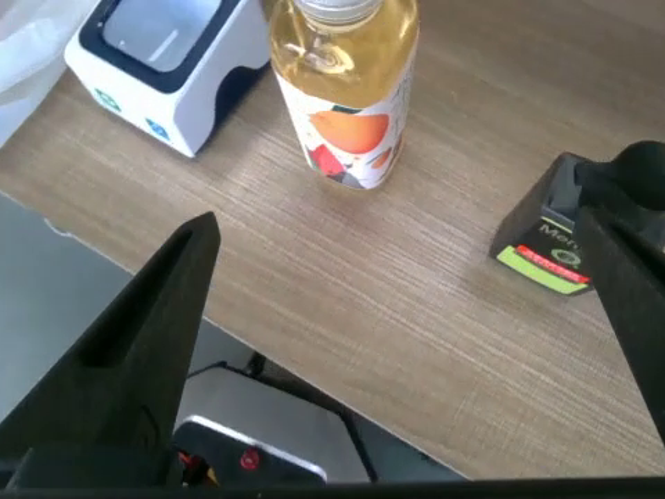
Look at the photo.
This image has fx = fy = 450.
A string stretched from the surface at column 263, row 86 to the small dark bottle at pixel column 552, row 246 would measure 24.7cm.
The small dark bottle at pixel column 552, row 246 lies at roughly 22.4cm from the camera.
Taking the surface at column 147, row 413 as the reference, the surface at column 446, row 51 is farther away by 28.3cm.
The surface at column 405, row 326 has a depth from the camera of 30.4cm.
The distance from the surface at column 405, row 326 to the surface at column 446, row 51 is 22.5cm.
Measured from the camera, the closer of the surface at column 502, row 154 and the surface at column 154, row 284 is the surface at column 154, row 284.
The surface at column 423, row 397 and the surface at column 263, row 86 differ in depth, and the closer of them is the surface at column 423, row 397.
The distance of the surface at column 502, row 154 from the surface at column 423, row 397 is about 18.4cm.
